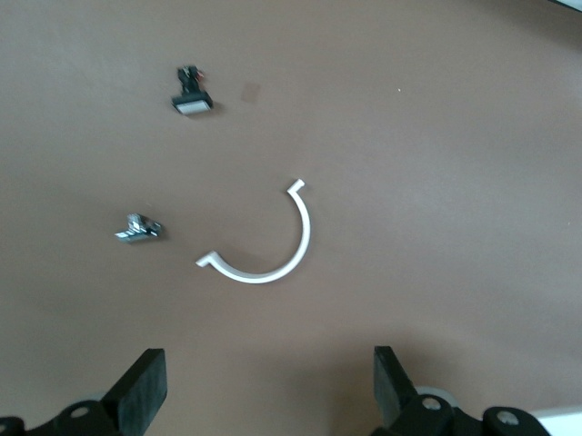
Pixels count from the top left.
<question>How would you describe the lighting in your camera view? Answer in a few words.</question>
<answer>Soft and diffuse, slightly dim</answer>
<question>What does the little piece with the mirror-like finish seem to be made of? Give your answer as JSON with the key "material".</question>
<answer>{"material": "shiny metal, or plastic with a chrome finish"}</answer>
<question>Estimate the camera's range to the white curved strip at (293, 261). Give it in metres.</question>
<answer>0.519 m</answer>
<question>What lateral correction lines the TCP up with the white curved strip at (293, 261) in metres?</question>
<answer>0.009 m right</answer>
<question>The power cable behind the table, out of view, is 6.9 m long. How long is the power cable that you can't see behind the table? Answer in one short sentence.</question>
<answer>The power cable is 6.9 m long.</answer>
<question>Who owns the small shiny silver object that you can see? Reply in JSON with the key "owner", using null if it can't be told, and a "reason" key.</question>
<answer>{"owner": null, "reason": "The photo can't show who owns it."}</answer>
